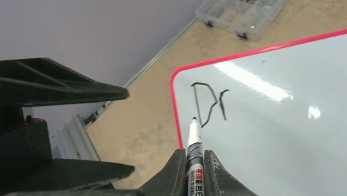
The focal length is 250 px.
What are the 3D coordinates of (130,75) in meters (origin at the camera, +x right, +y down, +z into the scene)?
(-0.128, -0.066, 0.768)

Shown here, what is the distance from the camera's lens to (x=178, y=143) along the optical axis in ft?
1.760

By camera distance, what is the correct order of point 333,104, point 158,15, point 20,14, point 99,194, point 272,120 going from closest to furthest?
1. point 99,194
2. point 333,104
3. point 272,120
4. point 20,14
5. point 158,15

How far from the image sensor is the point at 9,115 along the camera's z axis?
199 mm

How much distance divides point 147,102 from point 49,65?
44.2 centimetres

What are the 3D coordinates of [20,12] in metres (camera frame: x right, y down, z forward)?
(-0.312, -0.174, 0.551)

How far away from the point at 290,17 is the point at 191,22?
11.01 inches

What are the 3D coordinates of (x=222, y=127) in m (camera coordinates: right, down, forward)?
(0.071, 0.042, 0.349)

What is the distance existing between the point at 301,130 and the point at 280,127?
0.084 feet

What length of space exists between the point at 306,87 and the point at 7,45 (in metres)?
0.596

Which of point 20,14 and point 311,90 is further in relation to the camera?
point 20,14

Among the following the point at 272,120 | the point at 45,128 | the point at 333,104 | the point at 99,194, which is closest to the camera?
the point at 99,194

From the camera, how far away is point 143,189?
8.5 centimetres

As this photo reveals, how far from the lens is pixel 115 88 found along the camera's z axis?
0.614ft

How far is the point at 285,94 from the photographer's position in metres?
0.308

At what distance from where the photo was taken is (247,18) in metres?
0.571

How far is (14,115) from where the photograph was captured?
20.3 cm

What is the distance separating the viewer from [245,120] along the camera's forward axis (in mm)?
334

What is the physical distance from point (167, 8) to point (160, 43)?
101mm

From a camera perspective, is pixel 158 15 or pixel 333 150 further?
pixel 158 15

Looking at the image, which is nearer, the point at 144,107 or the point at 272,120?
the point at 272,120

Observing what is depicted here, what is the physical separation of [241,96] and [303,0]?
0.383 m

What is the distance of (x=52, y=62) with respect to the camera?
0.210m
